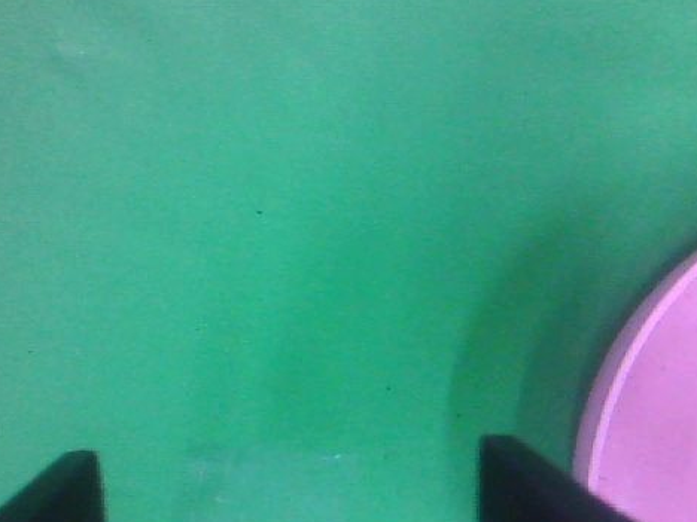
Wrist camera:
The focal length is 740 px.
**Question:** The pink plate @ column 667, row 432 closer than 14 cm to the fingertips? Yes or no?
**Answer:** no

